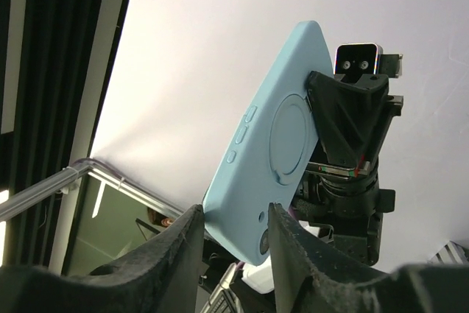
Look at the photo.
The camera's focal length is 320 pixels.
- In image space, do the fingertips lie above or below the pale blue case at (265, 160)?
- below
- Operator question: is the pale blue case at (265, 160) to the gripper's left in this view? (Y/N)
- N
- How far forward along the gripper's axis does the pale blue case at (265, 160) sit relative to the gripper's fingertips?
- 0.035 metres
